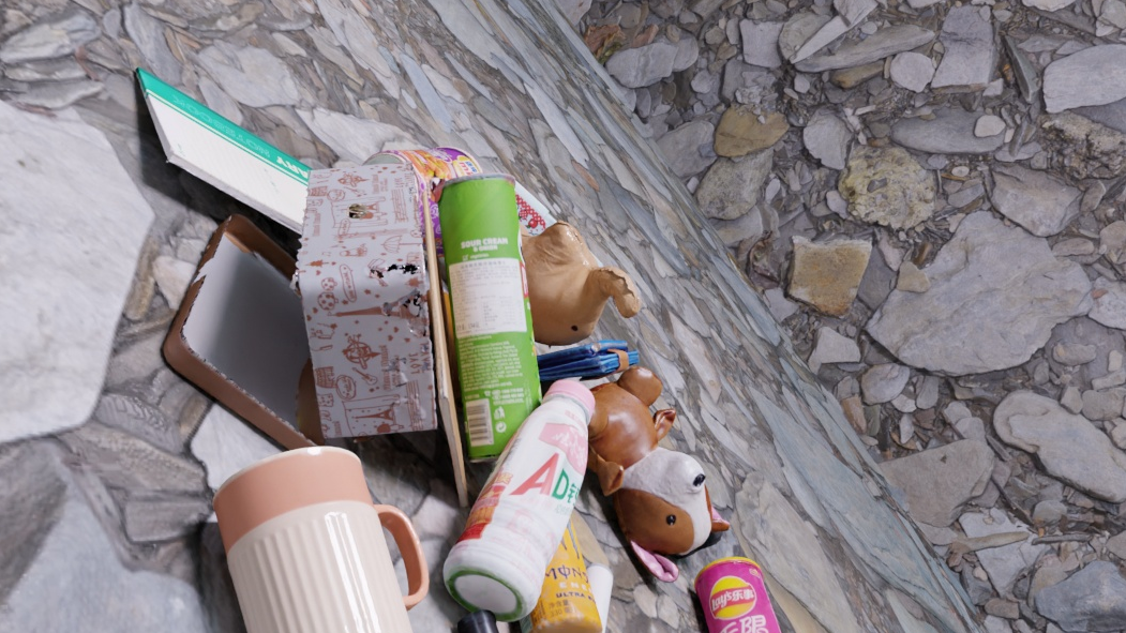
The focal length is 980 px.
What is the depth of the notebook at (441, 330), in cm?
77.1
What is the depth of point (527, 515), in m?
0.690
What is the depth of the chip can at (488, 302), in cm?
82.2
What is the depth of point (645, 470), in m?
0.907
